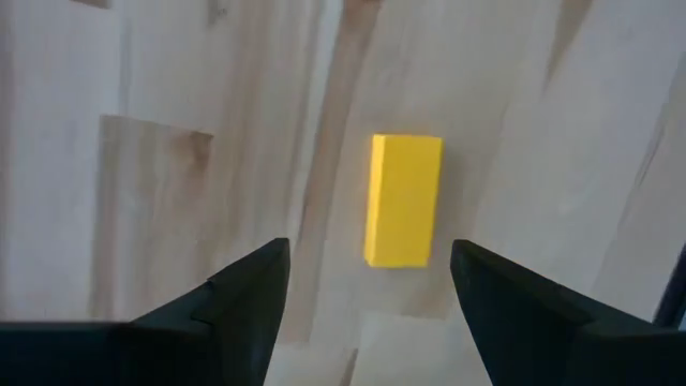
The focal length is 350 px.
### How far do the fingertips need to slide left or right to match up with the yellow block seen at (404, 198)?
About 16 mm to the right, I think.

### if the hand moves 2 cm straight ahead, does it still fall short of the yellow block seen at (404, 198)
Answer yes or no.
Yes

